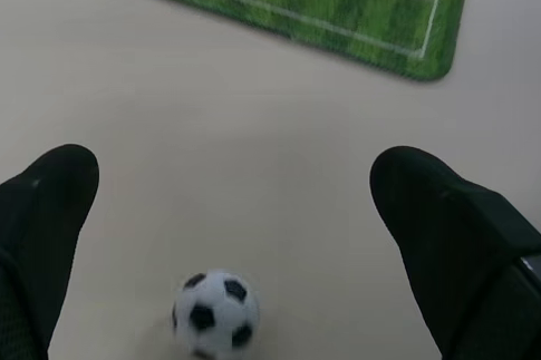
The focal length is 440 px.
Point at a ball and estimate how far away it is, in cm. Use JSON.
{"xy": [214, 312], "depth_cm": 10.7}
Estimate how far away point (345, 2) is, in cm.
19.6
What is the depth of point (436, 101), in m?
0.16
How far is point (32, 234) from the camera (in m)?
0.07
